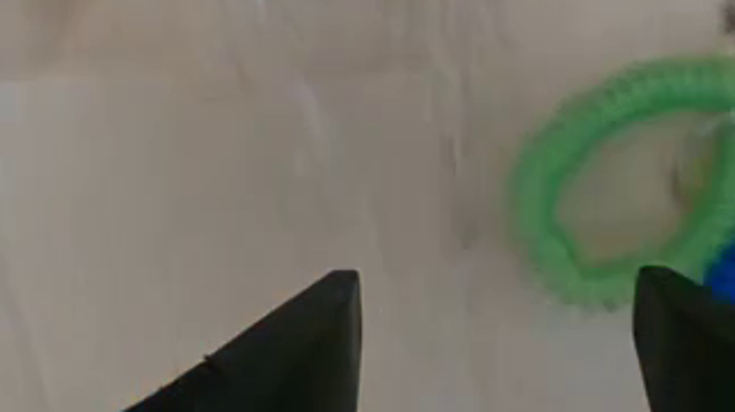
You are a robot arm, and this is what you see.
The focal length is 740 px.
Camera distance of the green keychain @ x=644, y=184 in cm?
about 13.7 centimeters

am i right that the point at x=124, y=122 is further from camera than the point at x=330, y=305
yes

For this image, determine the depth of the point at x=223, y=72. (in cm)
about 13.8 centimeters

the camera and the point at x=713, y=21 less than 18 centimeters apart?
yes

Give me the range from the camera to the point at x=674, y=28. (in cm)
about 13.0 centimeters

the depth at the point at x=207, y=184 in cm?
about 14.3 centimeters

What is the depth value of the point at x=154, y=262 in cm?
about 14.7 centimeters

